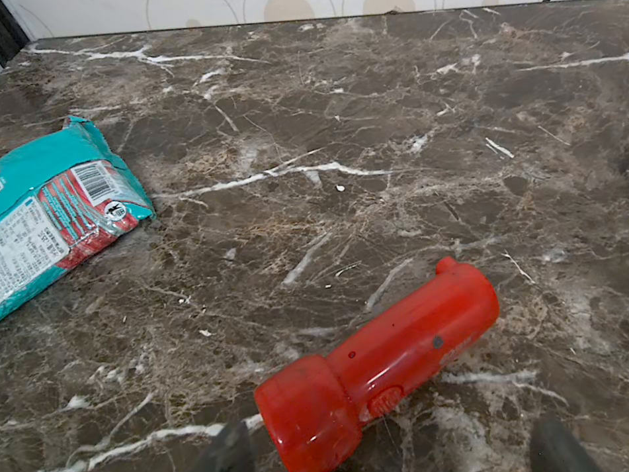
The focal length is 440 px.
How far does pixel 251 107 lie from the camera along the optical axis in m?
0.386

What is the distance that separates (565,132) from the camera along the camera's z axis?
299 mm

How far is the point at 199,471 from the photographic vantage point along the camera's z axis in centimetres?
8.6

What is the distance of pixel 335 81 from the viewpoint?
0.385 metres

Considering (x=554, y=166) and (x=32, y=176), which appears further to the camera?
(x=32, y=176)

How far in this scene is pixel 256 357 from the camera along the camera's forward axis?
259 mm

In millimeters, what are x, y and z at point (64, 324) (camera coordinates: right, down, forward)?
(-144, 47, 300)

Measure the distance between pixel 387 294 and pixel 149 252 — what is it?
160 millimetres

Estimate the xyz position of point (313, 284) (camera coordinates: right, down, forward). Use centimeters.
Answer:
(0.2, 2.7, 27.5)

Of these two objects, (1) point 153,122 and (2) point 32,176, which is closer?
(2) point 32,176

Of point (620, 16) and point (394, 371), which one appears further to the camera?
point (620, 16)

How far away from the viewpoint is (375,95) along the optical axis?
0.364m

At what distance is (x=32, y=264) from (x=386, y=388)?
23.0 cm

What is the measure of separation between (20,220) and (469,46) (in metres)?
0.362

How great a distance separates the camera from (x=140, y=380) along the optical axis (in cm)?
26.7

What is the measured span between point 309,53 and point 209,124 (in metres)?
0.114

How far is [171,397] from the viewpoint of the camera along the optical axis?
0.845 feet
